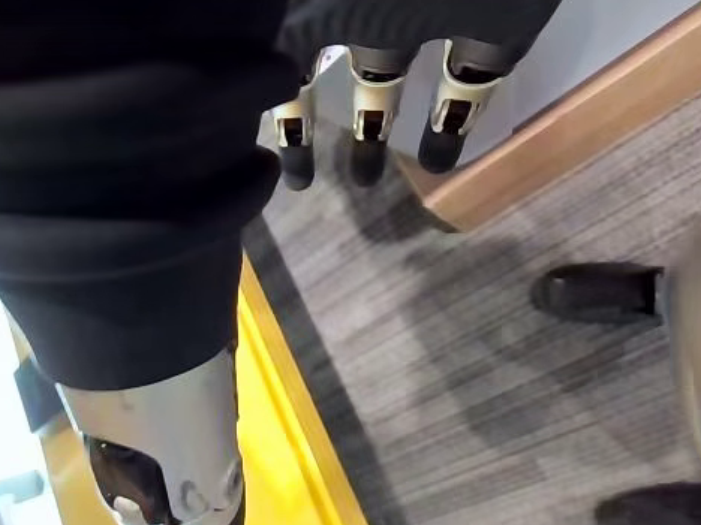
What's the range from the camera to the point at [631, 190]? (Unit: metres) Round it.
~0.57 m
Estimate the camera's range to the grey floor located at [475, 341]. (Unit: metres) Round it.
~0.62 m
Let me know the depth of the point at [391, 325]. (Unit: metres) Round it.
~0.67 m
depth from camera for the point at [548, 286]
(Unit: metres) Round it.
~0.58 m
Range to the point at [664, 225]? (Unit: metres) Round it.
~0.55 m
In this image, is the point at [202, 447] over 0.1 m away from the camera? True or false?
false
